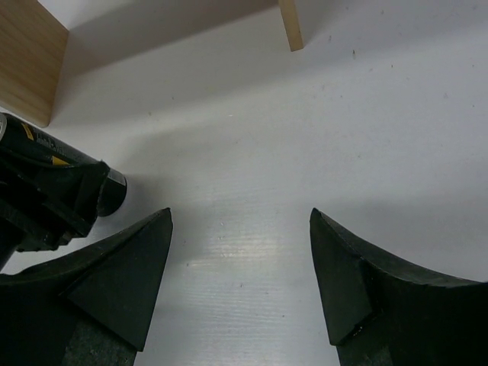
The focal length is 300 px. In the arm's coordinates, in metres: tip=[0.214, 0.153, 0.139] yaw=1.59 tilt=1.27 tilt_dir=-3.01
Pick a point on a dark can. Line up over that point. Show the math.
Dark can: pixel (24, 140)
Where the gripper would land: (295, 254)
Offset right in the image ~ -0.184 m
Offset up in the image ~ 0.078 m
Image right, in the arm's axes = (cos(yaw), sin(yaw)) = (cos(1.59), sin(1.59)) = (-0.019, 1.000)
Image up, in the arm's axes = (-sin(yaw), cos(yaw)) = (-1.000, -0.019)
Move = offset right * image right + offset up * image up = -0.184 * (-0.019, 1.000) + 0.078 * (-1.000, -0.019) = (-0.075, -0.185) m
New position = tip + move = (0.214, 0.153) + (-0.075, -0.185) = (0.139, -0.032) m
Distance to move = sqrt((-0.075)**2 + (-0.185)**2) = 0.200 m
Already lined up (within 0.02 m)? 0.200 >= 0.02, so no
